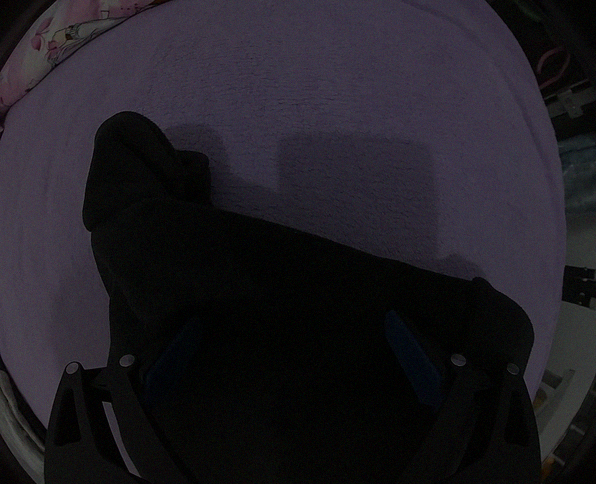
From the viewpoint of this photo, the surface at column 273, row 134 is 0.144 m away.
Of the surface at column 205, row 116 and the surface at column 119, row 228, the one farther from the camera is the surface at column 205, row 116.
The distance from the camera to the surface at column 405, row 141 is 0.137 m.
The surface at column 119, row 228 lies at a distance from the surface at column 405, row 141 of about 0.188 m.
